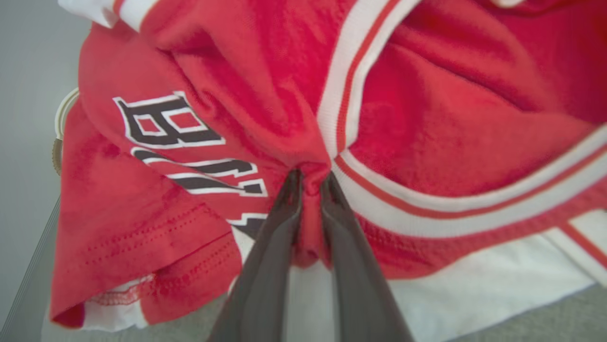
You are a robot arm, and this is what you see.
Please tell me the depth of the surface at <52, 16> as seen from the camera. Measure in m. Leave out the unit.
0.349
